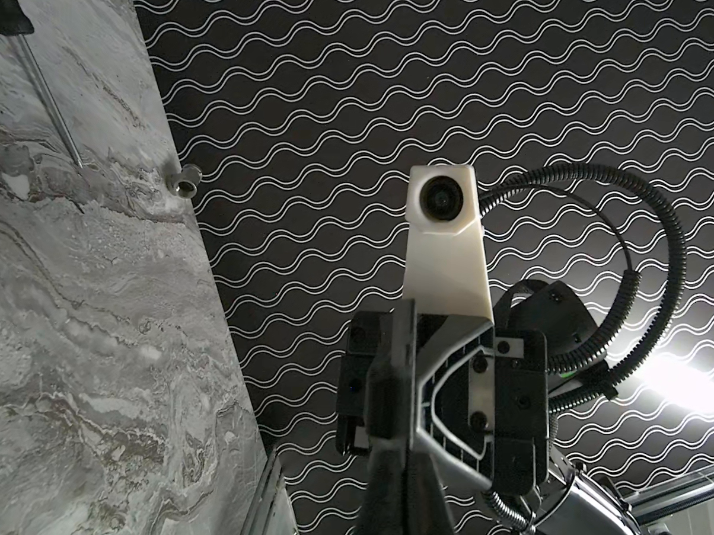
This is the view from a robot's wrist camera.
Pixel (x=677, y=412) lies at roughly 68.3 centimetres from the camera.
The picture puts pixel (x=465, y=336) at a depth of 19.5 centimetres.
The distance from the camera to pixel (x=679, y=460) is 69.1 centimetres.
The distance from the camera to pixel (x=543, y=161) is 64.9 centimetres.
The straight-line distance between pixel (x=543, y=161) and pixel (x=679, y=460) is 58.9 centimetres.
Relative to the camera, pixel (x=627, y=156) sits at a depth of 64.6 centimetres.
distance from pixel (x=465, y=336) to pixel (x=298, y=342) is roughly 51.4 centimetres
